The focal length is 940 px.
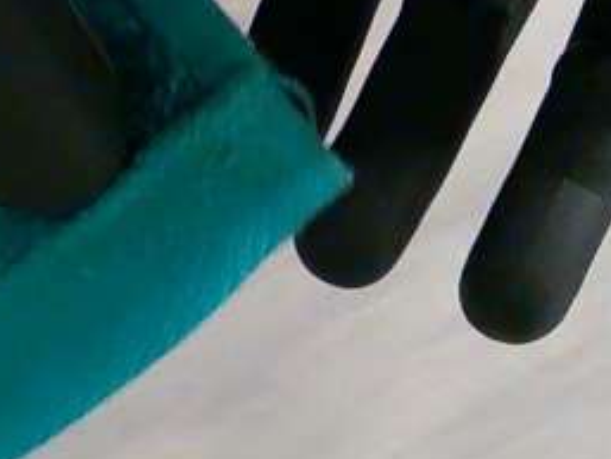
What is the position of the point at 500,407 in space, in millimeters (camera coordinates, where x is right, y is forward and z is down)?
(117, 570, 108)

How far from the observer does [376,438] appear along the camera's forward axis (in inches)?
21.79

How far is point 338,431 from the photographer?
1.800 feet

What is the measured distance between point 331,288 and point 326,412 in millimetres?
73

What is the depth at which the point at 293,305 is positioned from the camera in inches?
21.41

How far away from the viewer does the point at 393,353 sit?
55.6 centimetres

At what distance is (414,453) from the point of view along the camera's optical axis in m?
0.558

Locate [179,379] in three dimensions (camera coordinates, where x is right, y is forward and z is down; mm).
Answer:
(-72, 529, 86)

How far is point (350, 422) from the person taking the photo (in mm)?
550

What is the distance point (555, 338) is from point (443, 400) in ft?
0.261

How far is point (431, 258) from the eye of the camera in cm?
56.2

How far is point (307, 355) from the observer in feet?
1.789

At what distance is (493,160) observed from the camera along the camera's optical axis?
571 millimetres

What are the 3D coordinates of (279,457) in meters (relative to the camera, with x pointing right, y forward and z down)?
(-0.015, 0.541, 0.134)
